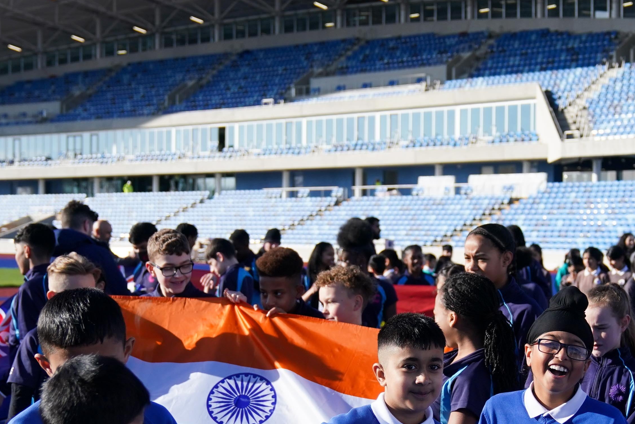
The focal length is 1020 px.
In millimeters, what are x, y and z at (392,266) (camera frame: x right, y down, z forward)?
(927, 668, 12471)

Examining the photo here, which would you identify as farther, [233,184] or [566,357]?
[233,184]

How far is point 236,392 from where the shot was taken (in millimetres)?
6514

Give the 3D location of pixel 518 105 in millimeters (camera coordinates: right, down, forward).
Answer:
(8894, -4689, 45007)

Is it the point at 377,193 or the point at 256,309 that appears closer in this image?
the point at 256,309

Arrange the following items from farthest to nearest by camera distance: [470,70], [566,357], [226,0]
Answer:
[226,0] → [470,70] → [566,357]

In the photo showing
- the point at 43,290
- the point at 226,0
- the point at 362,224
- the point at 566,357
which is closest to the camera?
the point at 566,357

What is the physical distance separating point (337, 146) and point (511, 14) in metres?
11.6

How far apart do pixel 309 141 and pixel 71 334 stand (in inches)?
1938

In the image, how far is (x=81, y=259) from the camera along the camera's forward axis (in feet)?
18.4

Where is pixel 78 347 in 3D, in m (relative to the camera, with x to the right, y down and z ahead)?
(-0.80, 0.46, 3.51)

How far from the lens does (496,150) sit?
44.4 m

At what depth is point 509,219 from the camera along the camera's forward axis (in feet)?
126

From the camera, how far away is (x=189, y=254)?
735 centimetres

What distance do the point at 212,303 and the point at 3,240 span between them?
168 ft

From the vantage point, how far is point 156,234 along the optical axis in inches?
321

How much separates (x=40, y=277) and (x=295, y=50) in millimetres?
53948

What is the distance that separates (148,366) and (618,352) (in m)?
3.10

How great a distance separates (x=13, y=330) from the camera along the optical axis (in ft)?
21.6

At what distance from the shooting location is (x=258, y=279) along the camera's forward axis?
7518 mm

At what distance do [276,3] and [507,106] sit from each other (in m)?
18.6

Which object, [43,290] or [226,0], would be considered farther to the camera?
[226,0]

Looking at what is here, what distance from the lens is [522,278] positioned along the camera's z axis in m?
8.73
